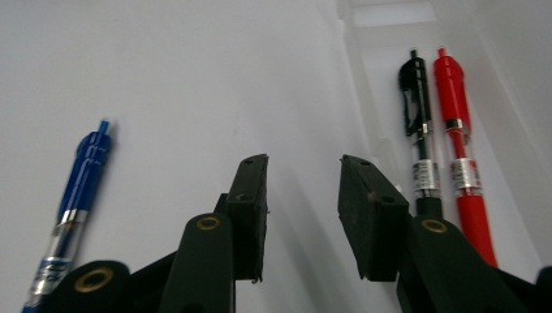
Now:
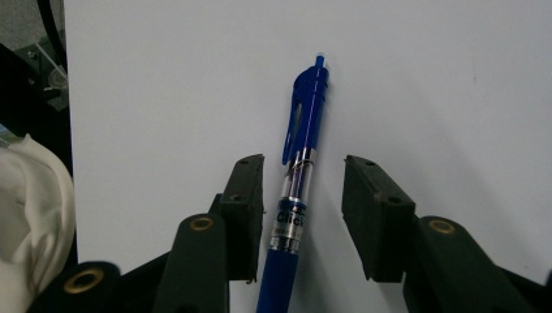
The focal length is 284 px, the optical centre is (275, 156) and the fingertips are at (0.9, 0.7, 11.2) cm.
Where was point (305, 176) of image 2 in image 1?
[72, 235]
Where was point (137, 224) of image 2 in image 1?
out of view
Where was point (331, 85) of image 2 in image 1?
[117, 144]
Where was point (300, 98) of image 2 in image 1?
[77, 162]
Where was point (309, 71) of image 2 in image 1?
[90, 136]
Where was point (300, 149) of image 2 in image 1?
[68, 211]
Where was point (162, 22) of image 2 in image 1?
out of view
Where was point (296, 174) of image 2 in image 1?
[61, 233]
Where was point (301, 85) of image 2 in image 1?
[81, 149]
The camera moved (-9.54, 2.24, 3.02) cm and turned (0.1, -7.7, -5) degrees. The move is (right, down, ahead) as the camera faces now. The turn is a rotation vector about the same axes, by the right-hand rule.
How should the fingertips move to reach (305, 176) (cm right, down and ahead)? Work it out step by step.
Match in image 1: (72, 235)
Lens distortion: small
Without the rotation = (72, 235) rotated by (-0.1, 7.7, 5) degrees = (119, 214)
Shift in x = 119 - 305 = -186 px
Pixels from centre = 119 - 275 = -156 px
Depth = (focal length × move right - pixels from centre × move ahead) / shift = (284 × (-9.54) - (-156) × 3.02) / (-186) = (-2709.36 - (-471.12)) / (-186) = -2238.24 / (-186) = 12.0 cm
Right of the camera = (x - centre x) × depth / focal length = (305 - 275) × 12.0 / 284 = 1.3 cm
Down from the camera = (y - centre y) × depth / focal length = (176 - 156) × 12.0 / 284 = 0.8 cm
Offset = (right, down, depth) - fingertips = (1.3, 0.8, 12.0) - (0.9, 0.7, 11.2) = (0.4, 0.1, 0.8) cm
Would the fingertips close on that exact spot? maybe
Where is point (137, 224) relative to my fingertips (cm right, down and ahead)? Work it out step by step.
Match in image 1: out of view, so can't triangulate
Depth ≈ 12.7 cm
Right of the camera = (x - centre x) × depth / focal length = (137 - 275) × 12.7 / 284 = -6.2 cm
Down from the camera = (y - centre y) × depth / focal length = (224 - 156) × 12.7 / 284 = 3.0 cm
Offset = (right, down, depth) - fingertips = (-6.2, 3.0, 12.7) - (0.9, 0.7, 11.2) = (-7.1, 2.3, 1.5) cm
Would the fingertips close on that exact spot? no
